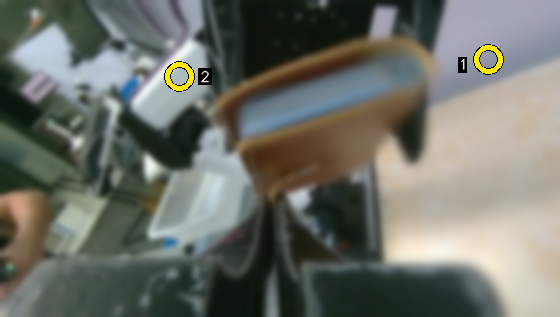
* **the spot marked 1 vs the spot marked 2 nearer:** the spot marked 2
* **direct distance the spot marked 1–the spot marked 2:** 23.9in
